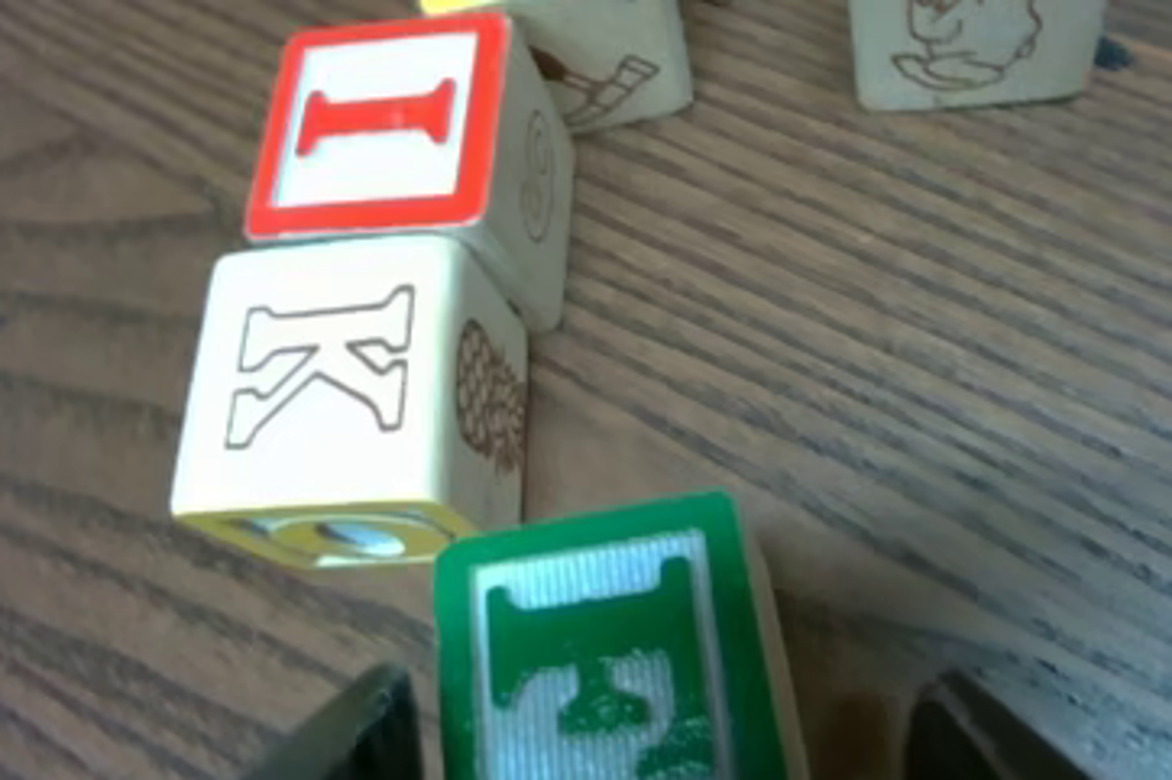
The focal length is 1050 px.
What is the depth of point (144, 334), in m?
0.155
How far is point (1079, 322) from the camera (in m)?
0.129
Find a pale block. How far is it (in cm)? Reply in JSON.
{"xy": [360, 370], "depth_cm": 11.0}
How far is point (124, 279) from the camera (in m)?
0.160
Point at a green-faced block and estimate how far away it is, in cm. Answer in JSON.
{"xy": [613, 668], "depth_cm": 9.2}
